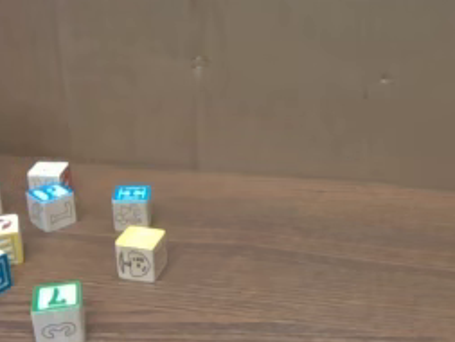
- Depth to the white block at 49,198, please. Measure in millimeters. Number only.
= 502
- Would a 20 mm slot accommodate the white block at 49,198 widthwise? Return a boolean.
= false
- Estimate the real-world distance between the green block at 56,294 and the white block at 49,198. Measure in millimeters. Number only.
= 148
